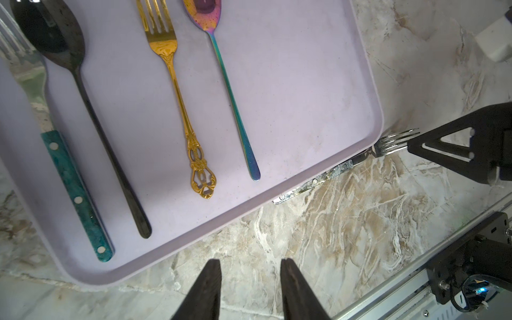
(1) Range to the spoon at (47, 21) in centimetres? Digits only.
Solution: 13.8
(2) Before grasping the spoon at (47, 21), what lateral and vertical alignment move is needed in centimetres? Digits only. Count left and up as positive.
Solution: [+15.9, +11.8]
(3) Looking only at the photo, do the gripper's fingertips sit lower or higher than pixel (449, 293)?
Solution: higher
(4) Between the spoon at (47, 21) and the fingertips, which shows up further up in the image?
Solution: the spoon at (47, 21)
